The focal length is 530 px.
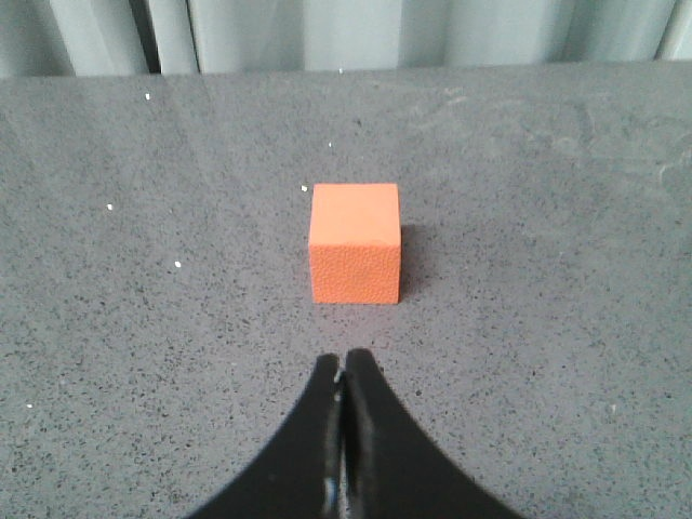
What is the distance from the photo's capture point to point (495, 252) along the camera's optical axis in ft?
1.332

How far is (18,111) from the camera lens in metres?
0.568

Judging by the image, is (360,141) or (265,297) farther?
(360,141)

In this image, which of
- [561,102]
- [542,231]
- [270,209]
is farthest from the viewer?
[561,102]

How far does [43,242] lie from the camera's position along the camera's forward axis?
42.8 centimetres

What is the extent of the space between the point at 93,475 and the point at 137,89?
431 millimetres

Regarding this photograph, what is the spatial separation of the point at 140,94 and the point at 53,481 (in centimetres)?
41.9

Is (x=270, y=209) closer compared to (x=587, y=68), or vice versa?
(x=270, y=209)

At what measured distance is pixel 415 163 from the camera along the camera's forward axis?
0.486 metres

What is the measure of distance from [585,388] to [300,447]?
297 mm

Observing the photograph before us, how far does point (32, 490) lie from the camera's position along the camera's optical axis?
0.959ft

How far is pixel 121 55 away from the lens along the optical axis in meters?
0.606

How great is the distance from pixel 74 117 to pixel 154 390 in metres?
0.357

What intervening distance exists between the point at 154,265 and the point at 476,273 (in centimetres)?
24.3

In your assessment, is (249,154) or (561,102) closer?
(249,154)

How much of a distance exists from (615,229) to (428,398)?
0.215 meters

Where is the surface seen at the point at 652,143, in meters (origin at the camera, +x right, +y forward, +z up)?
(0.286, 0.496, 0.096)

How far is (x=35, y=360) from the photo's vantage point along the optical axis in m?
0.350

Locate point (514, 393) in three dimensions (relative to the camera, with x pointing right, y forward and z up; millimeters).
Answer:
(104, 324, -88)

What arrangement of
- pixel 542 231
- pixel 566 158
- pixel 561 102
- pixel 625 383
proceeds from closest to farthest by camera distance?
1. pixel 625 383
2. pixel 542 231
3. pixel 566 158
4. pixel 561 102

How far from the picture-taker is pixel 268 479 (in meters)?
0.070

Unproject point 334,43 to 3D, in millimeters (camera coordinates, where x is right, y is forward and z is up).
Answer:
(-9, 608, 231)

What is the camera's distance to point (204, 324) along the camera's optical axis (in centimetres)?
36.7
